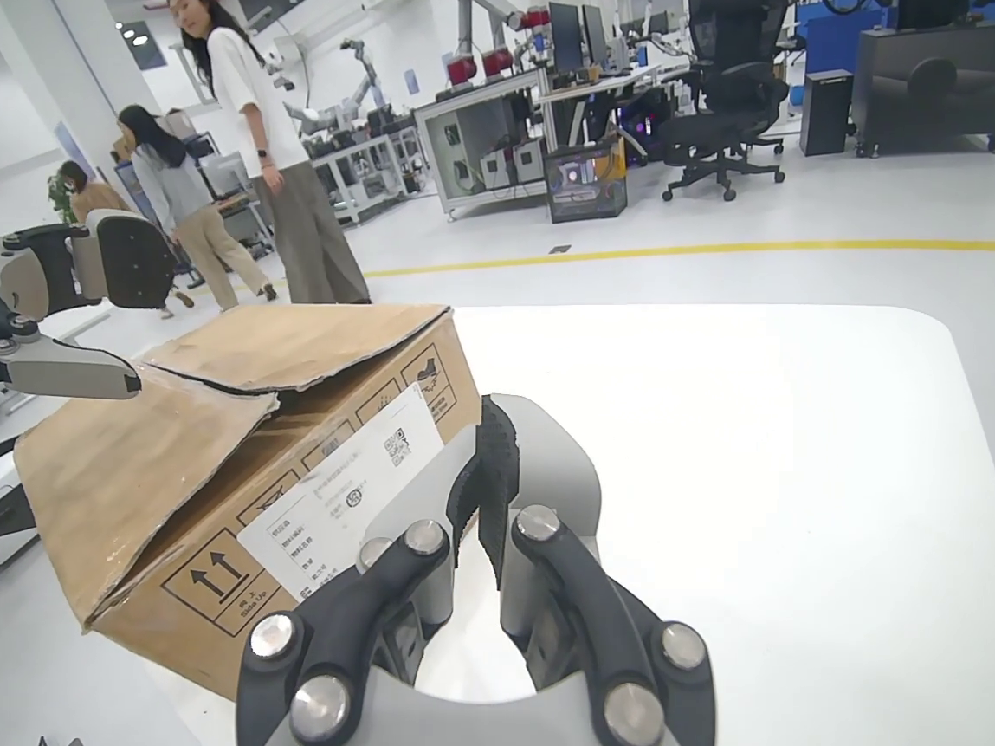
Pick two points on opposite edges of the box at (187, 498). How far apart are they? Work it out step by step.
Actual size ≈ 23.4 cm
Opposite edges: (80, 621), (357, 306)
Apparent size = sqrt((357 - 80)^2 + (621 - 306)^2) = 419 px
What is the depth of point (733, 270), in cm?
175.2
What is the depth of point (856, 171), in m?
2.256
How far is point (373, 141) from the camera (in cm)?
438.9
